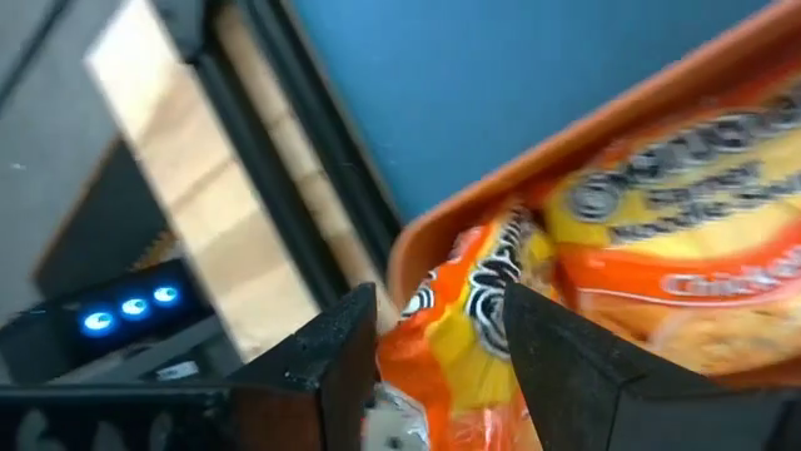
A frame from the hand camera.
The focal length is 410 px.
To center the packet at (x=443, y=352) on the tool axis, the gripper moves 0.1 cm right and 1.5 cm down.
